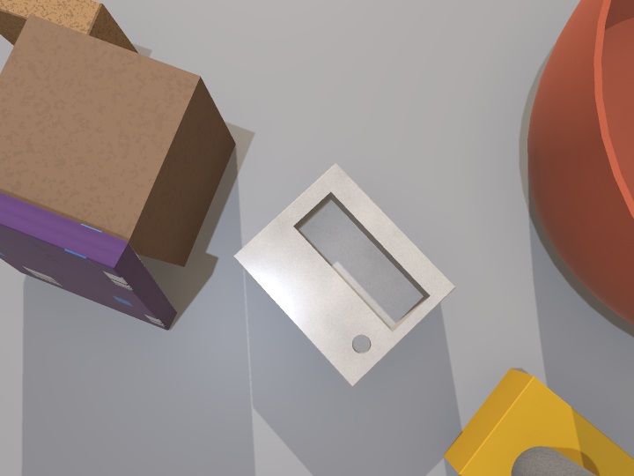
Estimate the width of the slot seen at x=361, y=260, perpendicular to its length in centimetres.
2.6 centimetres
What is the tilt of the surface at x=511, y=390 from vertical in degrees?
0 deg
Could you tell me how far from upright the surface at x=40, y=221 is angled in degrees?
74 deg
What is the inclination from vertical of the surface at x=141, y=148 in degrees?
90 deg
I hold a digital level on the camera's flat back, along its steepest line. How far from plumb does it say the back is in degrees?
82 deg
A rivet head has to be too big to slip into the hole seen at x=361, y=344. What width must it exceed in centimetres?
0.9 centimetres
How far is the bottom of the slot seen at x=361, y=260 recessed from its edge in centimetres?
1.6 centimetres
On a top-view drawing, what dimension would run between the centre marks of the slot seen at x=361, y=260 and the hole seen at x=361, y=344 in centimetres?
4.1 centimetres
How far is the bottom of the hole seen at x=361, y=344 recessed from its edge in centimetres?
0.4 centimetres
